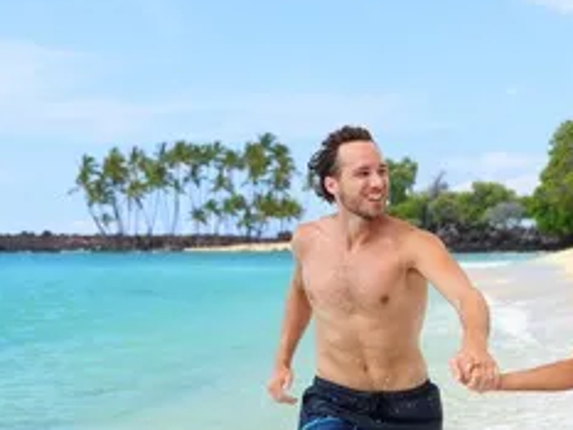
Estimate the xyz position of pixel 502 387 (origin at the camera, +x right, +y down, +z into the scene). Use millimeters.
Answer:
(752, 598, 4421)

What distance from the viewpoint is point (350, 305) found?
529cm

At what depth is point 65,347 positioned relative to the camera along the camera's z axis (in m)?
26.5

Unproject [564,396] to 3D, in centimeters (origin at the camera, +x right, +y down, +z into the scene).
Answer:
(287, 188, 1314)

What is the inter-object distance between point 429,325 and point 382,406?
2032 cm

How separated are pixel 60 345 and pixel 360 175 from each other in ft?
74.7

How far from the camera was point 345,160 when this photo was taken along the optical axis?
17.0ft

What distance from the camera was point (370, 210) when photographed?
5182mm

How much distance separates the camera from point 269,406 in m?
14.7

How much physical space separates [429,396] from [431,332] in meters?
17.9

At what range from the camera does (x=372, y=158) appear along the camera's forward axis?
5.17 metres

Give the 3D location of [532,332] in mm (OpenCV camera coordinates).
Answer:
(4316, 2069, 22284)

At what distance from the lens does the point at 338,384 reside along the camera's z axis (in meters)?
5.29

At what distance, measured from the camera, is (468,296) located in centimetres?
497

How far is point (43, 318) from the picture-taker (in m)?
37.2
